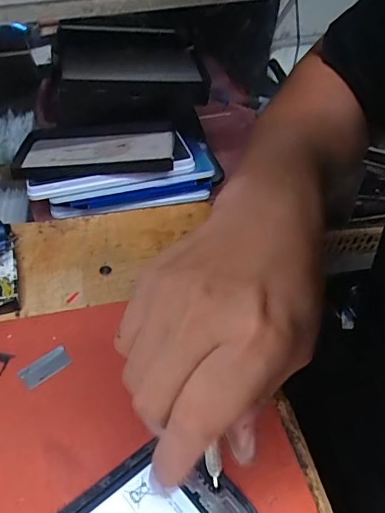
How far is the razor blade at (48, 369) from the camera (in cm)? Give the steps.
Edge pixels: (22, 382), (67, 352)
Physical span ≈ 4.0 cm
Span in the image = √((67 − 22)² + (382 − 352)²) = 54 px
Focal length ≈ 470 px
Depth = focal length × physical span / span in the image = 470 × 4.0 / 54 = 34.8 cm
